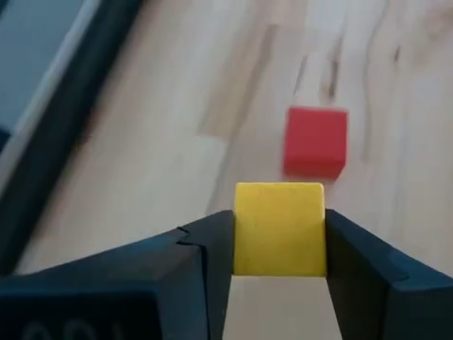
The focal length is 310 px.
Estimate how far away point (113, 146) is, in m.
0.191
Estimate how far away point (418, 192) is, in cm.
16.4
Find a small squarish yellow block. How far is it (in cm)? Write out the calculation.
Position in the image: (279, 208)
Edges: (280, 183), (280, 275)
Apparent size = 275 - 183 = 92 px
Physical size ~ 2.8 cm
Distance from the camera = focal length * physical size / apparent size = 310 * 2.8 / 92 = 9.4 cm
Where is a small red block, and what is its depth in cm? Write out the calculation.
Position in the image: (315, 130)
Edges: (313, 176), (318, 108)
Apparent size = sqrt((318 - 313)**2 + (176 - 108)**2) = 68 px
Physical size ~ 3.6 cm
Distance from the camera = focal length * physical size / apparent size = 310 * 3.6 / 68 = 16.4 cm
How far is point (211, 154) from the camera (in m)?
0.183
